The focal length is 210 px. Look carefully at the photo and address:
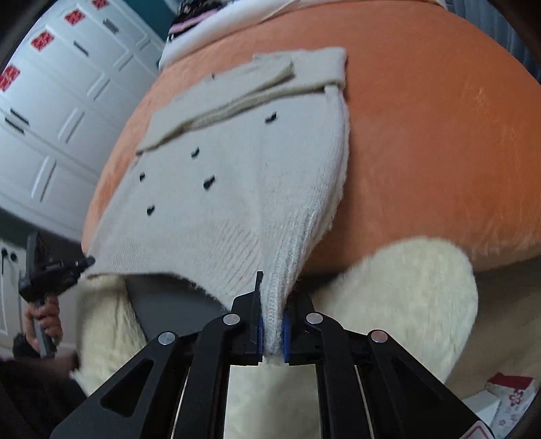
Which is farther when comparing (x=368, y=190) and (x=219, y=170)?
(x=219, y=170)

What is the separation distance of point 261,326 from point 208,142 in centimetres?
29.6

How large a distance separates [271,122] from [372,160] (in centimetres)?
13.6

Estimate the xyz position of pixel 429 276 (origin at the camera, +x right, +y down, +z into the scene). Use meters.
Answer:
(0.154, 0.049, 0.161)

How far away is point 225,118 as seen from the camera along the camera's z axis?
30.8cm

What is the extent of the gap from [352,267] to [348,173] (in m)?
0.109

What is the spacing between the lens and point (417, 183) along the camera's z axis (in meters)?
0.194

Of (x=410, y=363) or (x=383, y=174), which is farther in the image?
(x=383, y=174)

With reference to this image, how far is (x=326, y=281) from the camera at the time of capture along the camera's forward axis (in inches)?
8.26

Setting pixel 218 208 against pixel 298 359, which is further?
pixel 218 208

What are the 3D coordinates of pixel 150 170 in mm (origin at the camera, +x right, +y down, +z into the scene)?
(-245, -115, 361)

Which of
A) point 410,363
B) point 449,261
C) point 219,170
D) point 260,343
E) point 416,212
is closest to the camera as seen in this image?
point 410,363

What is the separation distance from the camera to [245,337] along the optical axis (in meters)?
0.075

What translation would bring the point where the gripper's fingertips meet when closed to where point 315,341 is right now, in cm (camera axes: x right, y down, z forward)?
(1.6, 0.8, -5.6)

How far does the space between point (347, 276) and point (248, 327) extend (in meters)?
0.149

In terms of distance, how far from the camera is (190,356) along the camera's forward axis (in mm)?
65

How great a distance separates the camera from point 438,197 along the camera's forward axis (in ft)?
0.592

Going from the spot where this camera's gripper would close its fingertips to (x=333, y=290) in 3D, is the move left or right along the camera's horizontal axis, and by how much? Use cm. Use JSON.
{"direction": "right", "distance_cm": 6.1}

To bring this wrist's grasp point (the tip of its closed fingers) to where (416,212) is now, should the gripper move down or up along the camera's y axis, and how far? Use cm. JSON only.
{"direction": "up", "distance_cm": 5.2}

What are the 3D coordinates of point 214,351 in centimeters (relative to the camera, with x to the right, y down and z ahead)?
(-2.0, 4.3, 6.2)

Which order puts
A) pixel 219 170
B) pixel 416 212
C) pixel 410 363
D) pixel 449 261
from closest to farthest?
1. pixel 410 363
2. pixel 449 261
3. pixel 416 212
4. pixel 219 170

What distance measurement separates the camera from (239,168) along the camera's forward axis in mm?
236

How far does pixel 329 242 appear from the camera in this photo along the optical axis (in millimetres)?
214

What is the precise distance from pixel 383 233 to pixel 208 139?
284mm

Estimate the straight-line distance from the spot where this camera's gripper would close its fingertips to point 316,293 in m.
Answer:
0.098

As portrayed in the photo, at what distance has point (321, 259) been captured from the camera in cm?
21.4

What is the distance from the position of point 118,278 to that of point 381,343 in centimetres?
43.7
